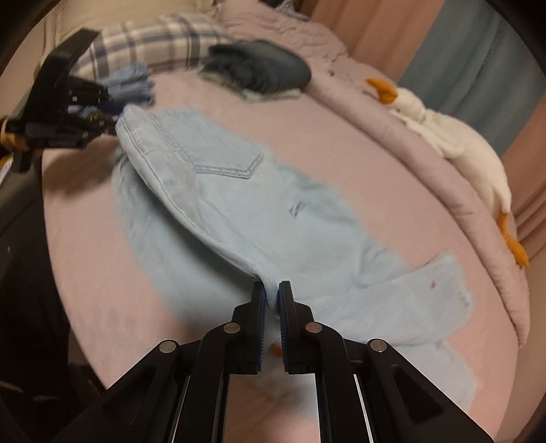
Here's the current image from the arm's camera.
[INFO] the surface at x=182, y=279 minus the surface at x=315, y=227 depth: -4cm
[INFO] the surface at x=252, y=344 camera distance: 7cm
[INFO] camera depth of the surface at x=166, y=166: 14cm
